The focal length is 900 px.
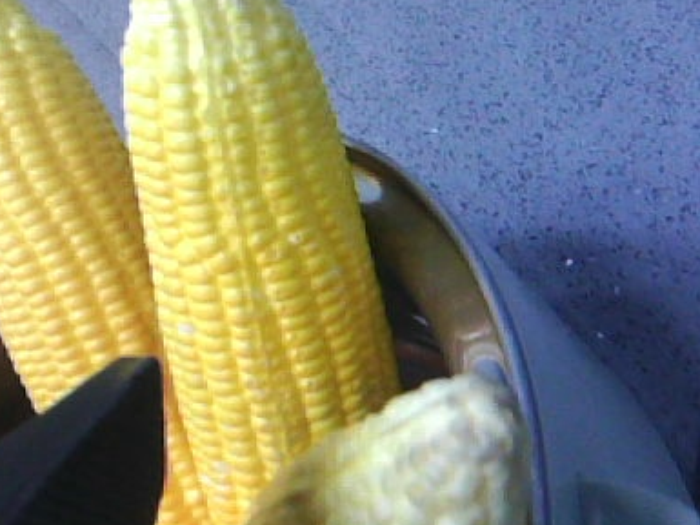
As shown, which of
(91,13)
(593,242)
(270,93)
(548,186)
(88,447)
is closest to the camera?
(88,447)

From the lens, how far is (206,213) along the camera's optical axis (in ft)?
0.588

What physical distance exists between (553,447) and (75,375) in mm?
131

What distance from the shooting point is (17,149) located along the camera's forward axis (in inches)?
8.81

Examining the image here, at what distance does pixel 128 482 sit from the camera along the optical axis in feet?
0.337

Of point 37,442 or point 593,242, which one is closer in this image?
point 37,442

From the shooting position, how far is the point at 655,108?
34.8 cm

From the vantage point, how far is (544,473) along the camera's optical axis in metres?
0.145

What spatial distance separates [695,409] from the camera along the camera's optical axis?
0.278 metres

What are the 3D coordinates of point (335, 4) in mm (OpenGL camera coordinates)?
(-8, 147, -509)

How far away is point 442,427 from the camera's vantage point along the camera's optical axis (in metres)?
0.104

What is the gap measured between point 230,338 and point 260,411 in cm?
1.8

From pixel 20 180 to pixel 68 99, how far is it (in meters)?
0.023

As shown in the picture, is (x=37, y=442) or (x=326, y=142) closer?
(x=37, y=442)

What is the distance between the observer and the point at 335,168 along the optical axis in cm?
18.5

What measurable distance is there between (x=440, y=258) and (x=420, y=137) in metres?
0.233

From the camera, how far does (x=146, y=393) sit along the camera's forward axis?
10.9cm

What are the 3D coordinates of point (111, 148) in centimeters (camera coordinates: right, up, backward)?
(-6.0, 2.9, -23.5)

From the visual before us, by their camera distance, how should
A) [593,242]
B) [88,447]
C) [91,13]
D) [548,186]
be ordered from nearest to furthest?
[88,447], [593,242], [548,186], [91,13]

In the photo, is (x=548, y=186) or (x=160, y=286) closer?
(x=160, y=286)

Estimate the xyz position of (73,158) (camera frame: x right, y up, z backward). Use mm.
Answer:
(-67, 26, -228)

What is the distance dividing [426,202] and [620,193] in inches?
6.60

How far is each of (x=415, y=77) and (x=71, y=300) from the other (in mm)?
251
